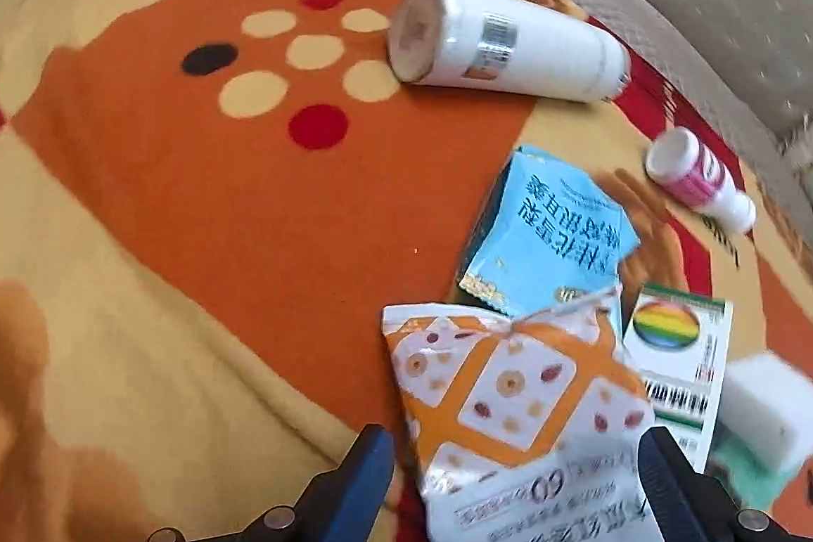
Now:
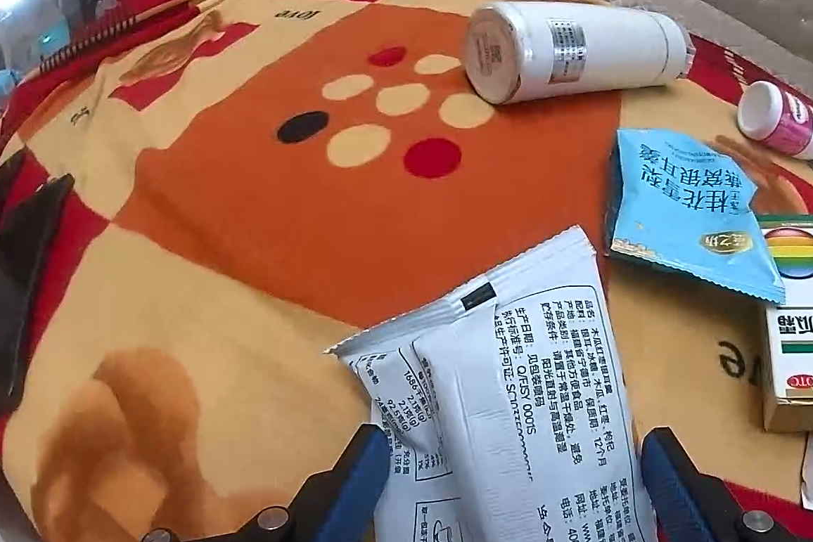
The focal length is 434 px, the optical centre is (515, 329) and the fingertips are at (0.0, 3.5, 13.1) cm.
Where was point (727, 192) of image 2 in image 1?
[601, 249]
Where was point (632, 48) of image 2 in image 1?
[563, 61]
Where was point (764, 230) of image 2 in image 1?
[643, 297]
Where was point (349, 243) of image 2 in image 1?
[210, 203]
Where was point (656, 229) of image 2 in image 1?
[514, 270]
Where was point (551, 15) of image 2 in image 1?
[490, 8]
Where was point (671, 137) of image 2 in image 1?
[568, 172]
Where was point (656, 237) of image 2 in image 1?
[511, 278]
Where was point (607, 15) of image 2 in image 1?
[549, 22]
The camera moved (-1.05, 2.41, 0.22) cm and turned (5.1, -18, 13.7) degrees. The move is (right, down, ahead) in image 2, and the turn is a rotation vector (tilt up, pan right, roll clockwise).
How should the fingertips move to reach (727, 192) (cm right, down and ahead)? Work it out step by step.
Match in image 1: (601, 249)
Lens distortion: too large to triangulate
Depth by eye ≈ 17.7 cm
Right of the camera ≈ 9.8 cm
Down from the camera ≈ -6.3 cm
From the fingertips = (right, down, depth) − fingertips = (9.8, -6.3, 17.7) − (0.0, 3.5, 13.1) = (9.8, -9.8, 4.6) cm
Would closing now pinch that exact spot? no
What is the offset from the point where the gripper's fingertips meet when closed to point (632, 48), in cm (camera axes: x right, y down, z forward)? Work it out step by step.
Match in image 1: (563, 61)
Lens distortion: too large to triangulate
Depth by eye ≈ 23.1 cm
Right of the camera ≈ 7.6 cm
Down from the camera ≈ -18.2 cm
From the fingertips = (right, down, depth) − fingertips = (7.6, -18.2, 23.1) − (0.0, 3.5, 13.1) = (7.6, -21.7, 10.0) cm
Would closing now pinch that exact spot? no
